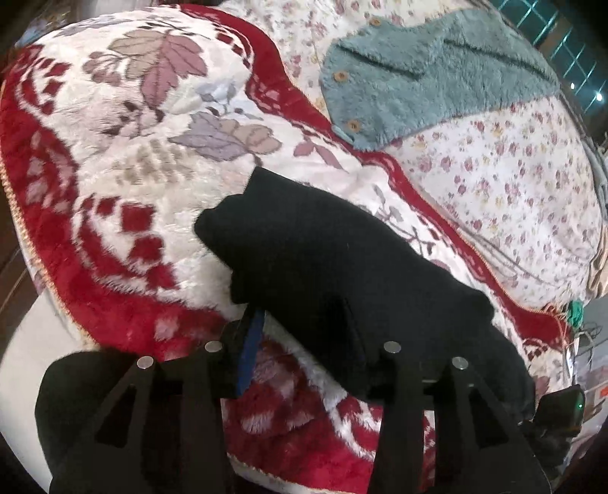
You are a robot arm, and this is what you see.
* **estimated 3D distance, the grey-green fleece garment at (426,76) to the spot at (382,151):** 211 mm
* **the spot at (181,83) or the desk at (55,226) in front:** not in frame
